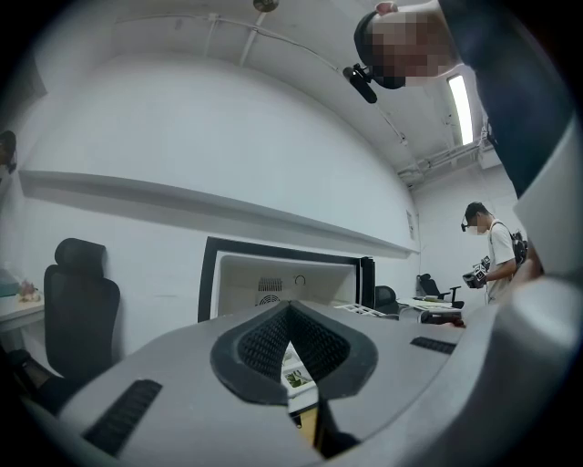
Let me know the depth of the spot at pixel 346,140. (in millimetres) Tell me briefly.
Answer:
Roughly 1418 mm from the viewpoint.
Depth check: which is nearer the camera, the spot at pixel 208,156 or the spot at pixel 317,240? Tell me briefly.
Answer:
the spot at pixel 208,156
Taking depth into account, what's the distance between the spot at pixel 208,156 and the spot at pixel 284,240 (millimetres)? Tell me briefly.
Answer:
Somewhere around 664 mm.
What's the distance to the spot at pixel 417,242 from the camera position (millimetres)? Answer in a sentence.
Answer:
That's 2268 mm.
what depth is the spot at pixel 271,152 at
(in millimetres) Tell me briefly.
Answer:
About 816 mm.
